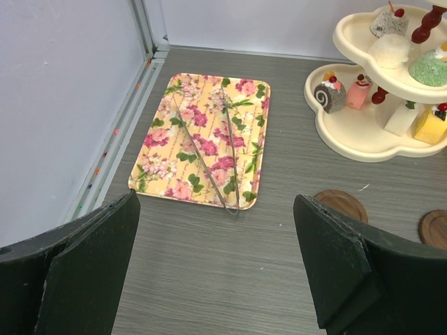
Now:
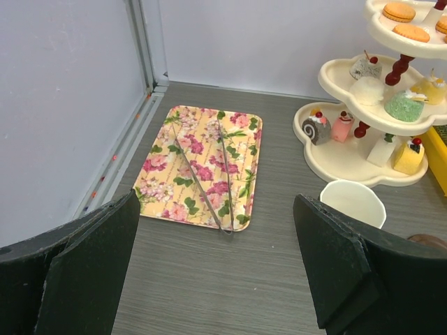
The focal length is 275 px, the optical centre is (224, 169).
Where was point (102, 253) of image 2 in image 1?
on the gripper
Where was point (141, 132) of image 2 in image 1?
[141, 104]
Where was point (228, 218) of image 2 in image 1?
[234, 195]
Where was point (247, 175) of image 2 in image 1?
[254, 148]
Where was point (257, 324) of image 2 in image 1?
[263, 303]
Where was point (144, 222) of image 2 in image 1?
[147, 201]
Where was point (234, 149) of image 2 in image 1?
[240, 120]
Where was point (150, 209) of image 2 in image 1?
[153, 187]
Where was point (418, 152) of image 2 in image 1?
[443, 119]
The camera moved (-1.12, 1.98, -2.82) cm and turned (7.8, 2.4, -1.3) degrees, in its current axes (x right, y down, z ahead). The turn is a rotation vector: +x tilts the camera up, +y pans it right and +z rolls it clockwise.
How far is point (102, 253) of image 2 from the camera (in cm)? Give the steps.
In image 1: it moves with the camera, so can't triangulate
Depth by eye ≈ 10.3 cm
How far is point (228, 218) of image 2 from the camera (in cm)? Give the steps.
In image 1: (234, 195)
Lens distortion: small
With the camera's turn undone = (234, 195) rotated by (-7.8, -2.4, 1.3) degrees = (222, 234)
Parallax in y = 234 - 218 = 16 px
Pixels from centre = 234 - 169 = 65 px
Depth = (focal length * move down - pixels from centre * move ahead) / parallax = (275 * 1.98 - 65 * (-2.82)) / 16 = (544.5 - (-183.3)) / 16 = 727.8 / 16 = 45.5 cm
